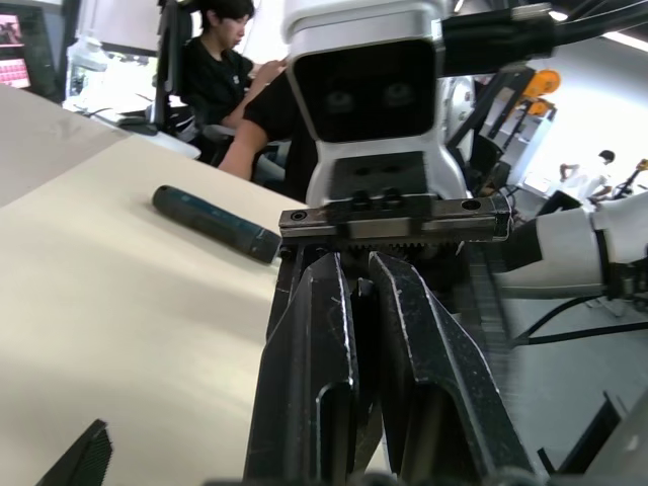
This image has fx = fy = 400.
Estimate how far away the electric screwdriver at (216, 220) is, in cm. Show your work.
Actual size ≈ 3.6 cm
Edges: (209, 237), (221, 210)
Size in pixels = sqrt((221 - 209)^2 + (237 - 210)^2) = 30 px
Distance from the camera = focal length * actual size / size in pixels = 400 * 3.6 / 30 = 48.0 cm
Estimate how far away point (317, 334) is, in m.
0.063
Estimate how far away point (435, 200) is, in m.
0.130
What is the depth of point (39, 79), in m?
0.857
